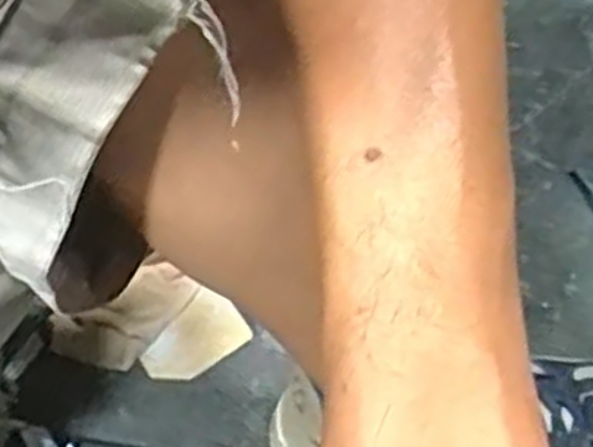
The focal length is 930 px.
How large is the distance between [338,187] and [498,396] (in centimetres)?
5.7

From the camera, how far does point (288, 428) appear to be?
550 millimetres

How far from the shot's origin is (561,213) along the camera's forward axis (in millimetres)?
683

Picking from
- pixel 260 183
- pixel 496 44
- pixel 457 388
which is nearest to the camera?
pixel 457 388

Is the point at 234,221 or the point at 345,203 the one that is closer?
the point at 345,203

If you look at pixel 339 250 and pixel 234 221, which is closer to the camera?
pixel 339 250

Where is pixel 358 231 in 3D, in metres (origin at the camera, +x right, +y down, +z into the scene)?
(0.014, 0.002, 0.202)

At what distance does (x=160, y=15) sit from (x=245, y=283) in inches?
6.32

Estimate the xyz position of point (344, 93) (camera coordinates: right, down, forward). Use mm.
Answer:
(11, -30, 210)

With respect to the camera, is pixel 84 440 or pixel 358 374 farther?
pixel 84 440

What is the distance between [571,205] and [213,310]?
276 mm

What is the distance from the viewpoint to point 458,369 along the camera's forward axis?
0.20 m

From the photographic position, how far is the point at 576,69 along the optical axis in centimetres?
74.9

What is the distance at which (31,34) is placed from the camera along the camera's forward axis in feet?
0.80

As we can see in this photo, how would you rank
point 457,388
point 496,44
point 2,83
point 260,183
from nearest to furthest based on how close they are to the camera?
1. point 457,388
2. point 496,44
3. point 2,83
4. point 260,183

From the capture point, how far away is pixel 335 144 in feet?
0.68

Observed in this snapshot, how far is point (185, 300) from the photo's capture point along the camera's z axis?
659 mm

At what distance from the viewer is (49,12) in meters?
0.24

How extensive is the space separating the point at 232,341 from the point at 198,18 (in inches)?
16.96

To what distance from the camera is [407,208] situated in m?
0.20

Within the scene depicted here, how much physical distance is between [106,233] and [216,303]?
219mm

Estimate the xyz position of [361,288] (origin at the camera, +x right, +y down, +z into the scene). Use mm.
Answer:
(14, 14, 200)

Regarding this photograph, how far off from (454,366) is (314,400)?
13.11 inches
